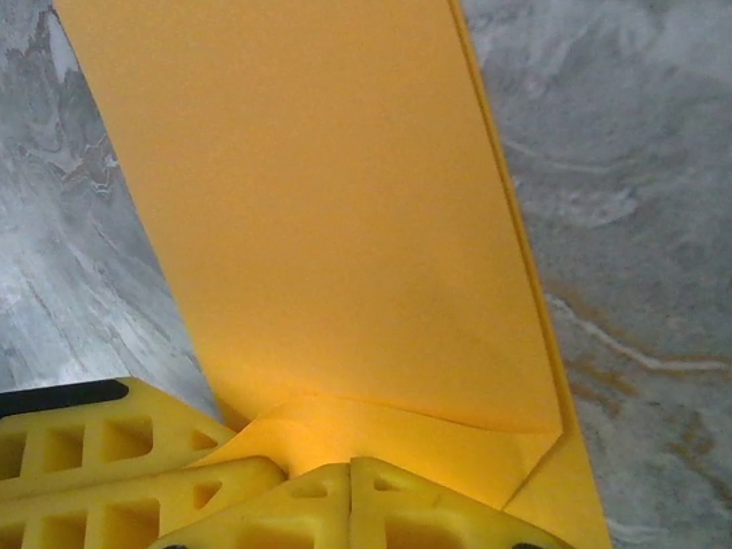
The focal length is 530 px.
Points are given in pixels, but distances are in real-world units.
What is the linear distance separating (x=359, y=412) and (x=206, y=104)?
0.200 ft

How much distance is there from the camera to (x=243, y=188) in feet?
0.307

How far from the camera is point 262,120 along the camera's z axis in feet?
0.274

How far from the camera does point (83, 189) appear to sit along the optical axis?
0.170m

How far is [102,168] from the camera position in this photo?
149mm

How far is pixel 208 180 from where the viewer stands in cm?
10.2

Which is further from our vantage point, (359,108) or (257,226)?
(257,226)

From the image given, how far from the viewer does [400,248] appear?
70mm

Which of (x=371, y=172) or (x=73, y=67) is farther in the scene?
(x=73, y=67)

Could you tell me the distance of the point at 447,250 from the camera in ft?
0.211

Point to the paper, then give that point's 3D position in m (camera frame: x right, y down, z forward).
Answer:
(331, 208), at (-0.005, -0.010, 0.078)

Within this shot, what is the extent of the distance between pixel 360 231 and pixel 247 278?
36 mm

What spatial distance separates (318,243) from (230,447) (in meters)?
0.052

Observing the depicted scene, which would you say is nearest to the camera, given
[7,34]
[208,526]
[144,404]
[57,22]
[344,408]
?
[208,526]

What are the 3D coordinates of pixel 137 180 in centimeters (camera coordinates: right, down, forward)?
(-5.6, -2.3, 12.8)

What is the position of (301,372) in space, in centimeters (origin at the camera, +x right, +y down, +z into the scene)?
(-1.2, 1.9, 9.9)

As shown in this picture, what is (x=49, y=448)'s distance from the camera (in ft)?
0.344

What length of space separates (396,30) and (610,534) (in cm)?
6.2
